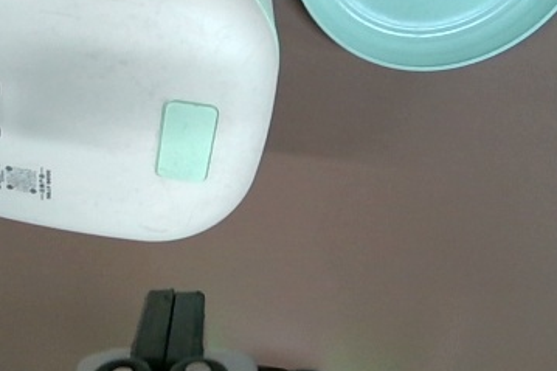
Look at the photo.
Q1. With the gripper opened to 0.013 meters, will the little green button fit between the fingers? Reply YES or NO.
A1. NO

